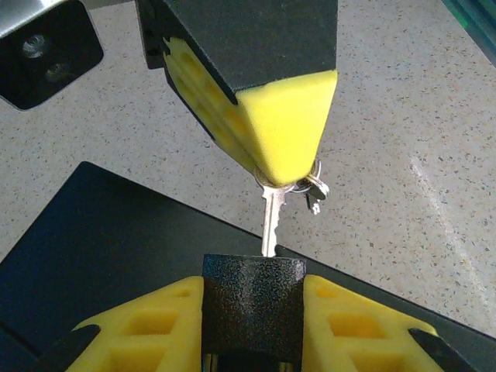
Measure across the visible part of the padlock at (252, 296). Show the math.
True span ≈ 2.6 cm
Edges: (250, 354), (255, 256)
Span in the image = √((255 - 250)² + (354 - 256)²) = 98 px
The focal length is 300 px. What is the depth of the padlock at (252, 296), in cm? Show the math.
Distance from the camera = focal length · true span / span in the image = 300 · 2.6 / 98 = 8.0 cm
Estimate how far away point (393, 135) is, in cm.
30.8
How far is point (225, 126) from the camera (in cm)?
11.1
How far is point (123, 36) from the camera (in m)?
0.462
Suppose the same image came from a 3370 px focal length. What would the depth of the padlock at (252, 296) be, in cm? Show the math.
Distance from the camera = focal length · true span / span in the image = 3370 · 2.6 / 98 = 89.4 cm
